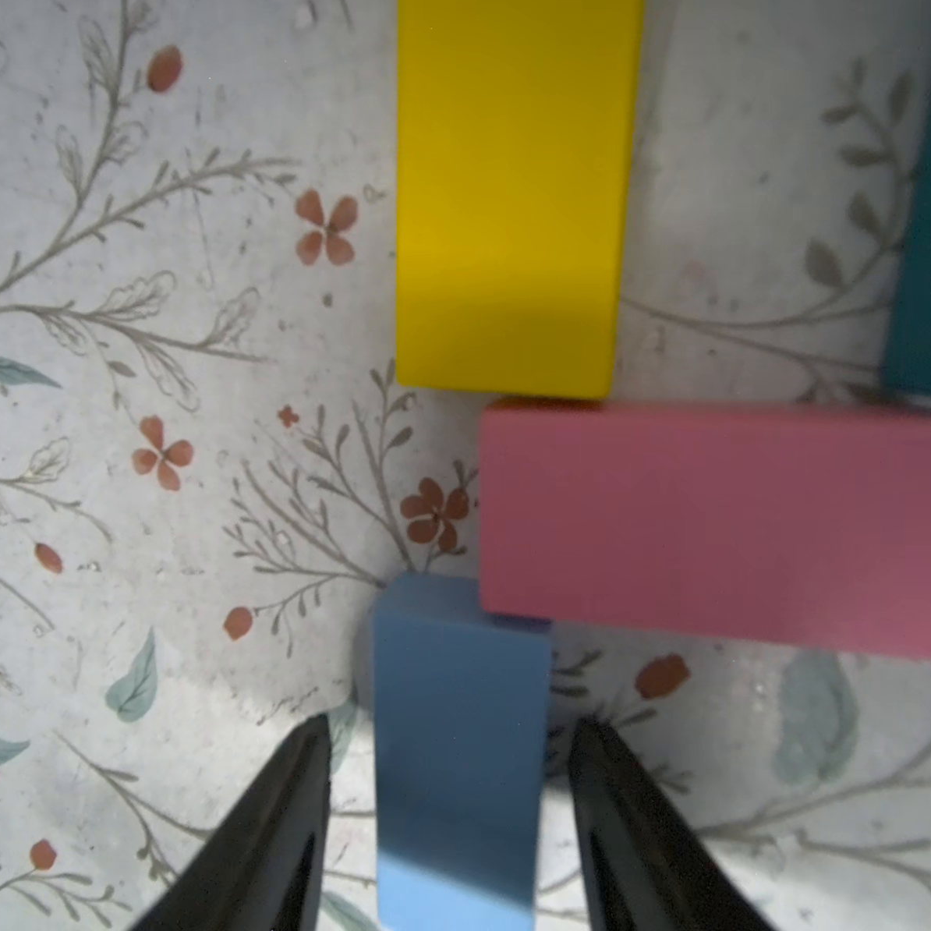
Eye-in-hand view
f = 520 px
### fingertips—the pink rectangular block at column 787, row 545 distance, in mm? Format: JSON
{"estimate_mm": 64}

